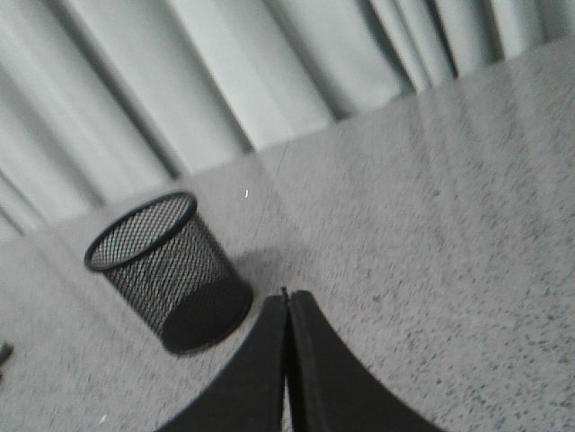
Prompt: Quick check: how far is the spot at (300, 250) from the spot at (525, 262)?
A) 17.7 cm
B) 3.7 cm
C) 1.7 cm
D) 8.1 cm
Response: A

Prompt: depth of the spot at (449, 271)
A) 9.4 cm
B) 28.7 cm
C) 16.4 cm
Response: B

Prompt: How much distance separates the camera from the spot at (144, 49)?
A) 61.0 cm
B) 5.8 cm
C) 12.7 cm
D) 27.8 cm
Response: A

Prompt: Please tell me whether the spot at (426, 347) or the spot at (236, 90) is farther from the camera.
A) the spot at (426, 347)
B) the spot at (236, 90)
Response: B

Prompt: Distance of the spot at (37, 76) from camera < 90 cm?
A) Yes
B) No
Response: A

